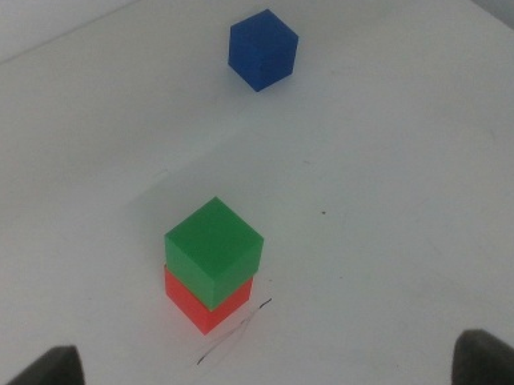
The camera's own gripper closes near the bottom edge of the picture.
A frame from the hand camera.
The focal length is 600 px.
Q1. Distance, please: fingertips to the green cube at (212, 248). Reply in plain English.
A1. The straight-line distance between the gripper tips and the green cube at (212, 248) is 29.9 centimeters.

